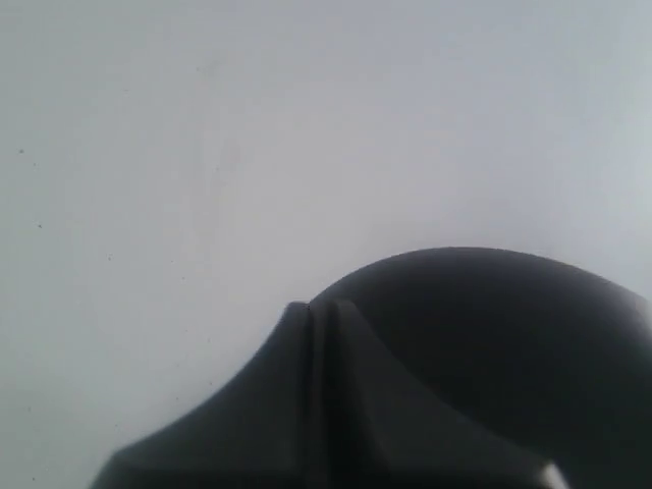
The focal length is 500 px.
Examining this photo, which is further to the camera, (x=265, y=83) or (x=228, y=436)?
(x=265, y=83)

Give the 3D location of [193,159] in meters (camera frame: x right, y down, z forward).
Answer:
(-0.146, -0.070, 0.563)

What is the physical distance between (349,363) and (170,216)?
0.50 m

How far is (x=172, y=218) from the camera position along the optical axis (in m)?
0.56

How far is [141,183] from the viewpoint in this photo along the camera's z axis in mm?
550

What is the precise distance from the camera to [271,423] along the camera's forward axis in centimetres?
6.5

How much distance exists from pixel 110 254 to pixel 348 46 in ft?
1.16

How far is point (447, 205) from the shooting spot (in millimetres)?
603

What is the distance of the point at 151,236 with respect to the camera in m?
0.55

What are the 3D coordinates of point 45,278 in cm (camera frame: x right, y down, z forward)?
(-29.1, 6.0, 52.9)

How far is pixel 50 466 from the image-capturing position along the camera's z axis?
0.51m

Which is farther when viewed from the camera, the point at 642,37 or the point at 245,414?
the point at 642,37

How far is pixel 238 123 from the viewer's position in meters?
0.57

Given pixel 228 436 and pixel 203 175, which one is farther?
pixel 203 175

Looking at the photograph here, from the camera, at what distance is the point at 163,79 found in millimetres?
556

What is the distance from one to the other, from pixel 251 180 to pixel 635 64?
497 mm

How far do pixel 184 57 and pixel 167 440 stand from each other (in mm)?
556

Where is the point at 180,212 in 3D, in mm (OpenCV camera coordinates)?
(-159, -10, 559)

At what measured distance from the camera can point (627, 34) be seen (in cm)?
62.0

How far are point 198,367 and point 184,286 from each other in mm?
88

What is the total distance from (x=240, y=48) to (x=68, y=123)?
20.2 centimetres
